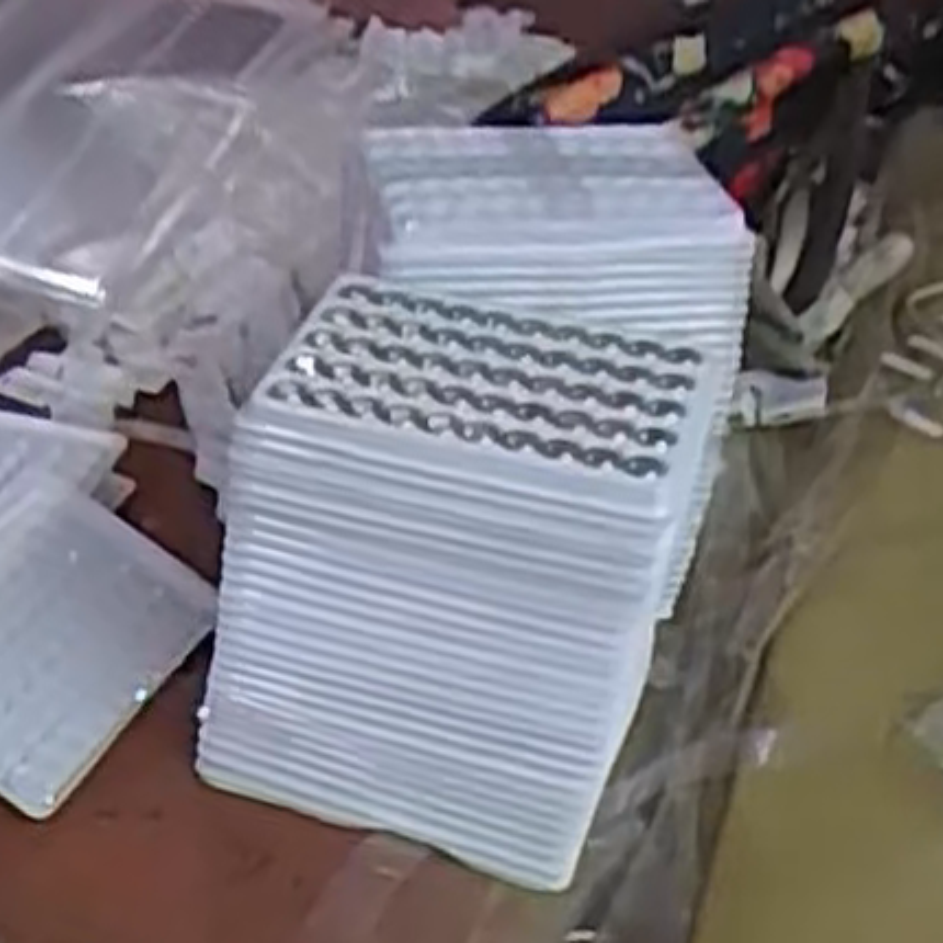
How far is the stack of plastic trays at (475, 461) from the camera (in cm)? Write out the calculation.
Edge pixels: (593, 127), (362, 830)
Actual span ≈ 25.6 cm
Apparent span = √((593 − 362)² + (830 − 127)²) = 740 px
Focal length ≈ 1680 px
Distance from the camera = focal length × actual span / apparent span = 1680 × 25.6 / 740 = 58.1 cm
